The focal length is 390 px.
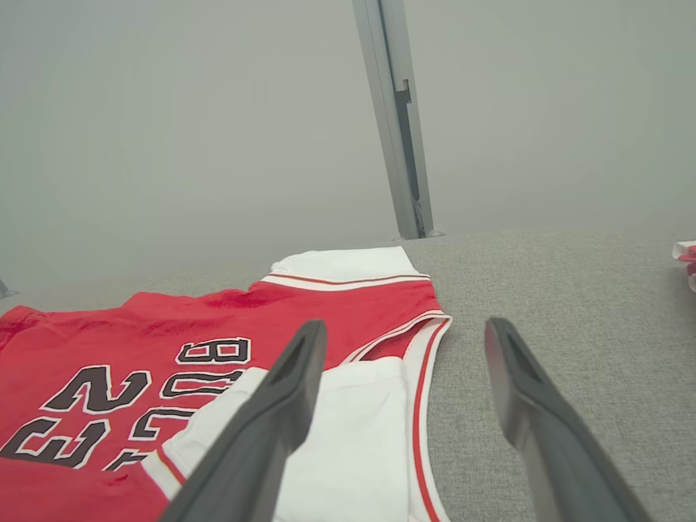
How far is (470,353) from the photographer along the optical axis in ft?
0.81

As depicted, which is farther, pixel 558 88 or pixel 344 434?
pixel 558 88

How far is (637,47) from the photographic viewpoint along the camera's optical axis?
0.55 metres

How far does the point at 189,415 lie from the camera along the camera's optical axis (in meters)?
0.26

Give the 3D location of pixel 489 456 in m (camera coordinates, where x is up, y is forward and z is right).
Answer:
(-0.098, 0.182, 0.070)

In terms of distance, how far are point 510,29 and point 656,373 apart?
57.4 centimetres

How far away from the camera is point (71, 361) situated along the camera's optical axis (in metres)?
0.35

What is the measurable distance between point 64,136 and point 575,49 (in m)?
0.93

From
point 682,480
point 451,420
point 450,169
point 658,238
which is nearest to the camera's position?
point 682,480

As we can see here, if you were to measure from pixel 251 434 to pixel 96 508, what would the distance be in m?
0.19

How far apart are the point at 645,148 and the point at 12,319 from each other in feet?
2.88

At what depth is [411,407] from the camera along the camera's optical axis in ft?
0.72

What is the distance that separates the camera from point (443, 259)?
38.2 cm

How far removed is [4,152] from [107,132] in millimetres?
253

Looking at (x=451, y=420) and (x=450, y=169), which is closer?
(x=451, y=420)

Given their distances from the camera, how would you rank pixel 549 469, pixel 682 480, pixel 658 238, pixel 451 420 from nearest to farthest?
pixel 549 469 < pixel 682 480 < pixel 451 420 < pixel 658 238

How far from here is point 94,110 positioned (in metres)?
0.80

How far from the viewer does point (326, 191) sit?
30.26 inches

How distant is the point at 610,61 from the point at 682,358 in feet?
1.82

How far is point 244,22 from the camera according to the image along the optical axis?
0.68 metres

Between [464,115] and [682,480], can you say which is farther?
[464,115]

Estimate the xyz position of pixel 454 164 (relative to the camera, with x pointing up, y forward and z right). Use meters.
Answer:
(0.172, 0.696, 0.189)

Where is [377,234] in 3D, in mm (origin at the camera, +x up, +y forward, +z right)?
(53, 780, 59)
